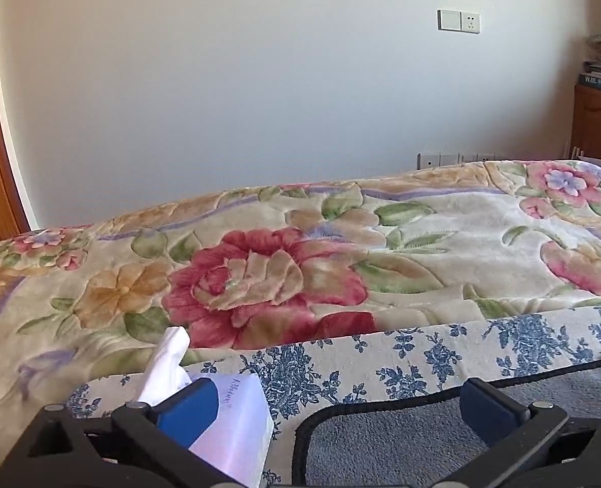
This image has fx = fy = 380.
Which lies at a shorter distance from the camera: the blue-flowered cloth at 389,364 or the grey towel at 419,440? The grey towel.
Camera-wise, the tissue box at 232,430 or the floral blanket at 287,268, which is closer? The tissue box is nearer.
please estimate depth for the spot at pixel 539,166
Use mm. Somewhere near 672 millimetres.
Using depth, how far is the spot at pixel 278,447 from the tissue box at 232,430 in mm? Roughly 60 millimetres.
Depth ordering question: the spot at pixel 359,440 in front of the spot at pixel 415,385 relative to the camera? Yes
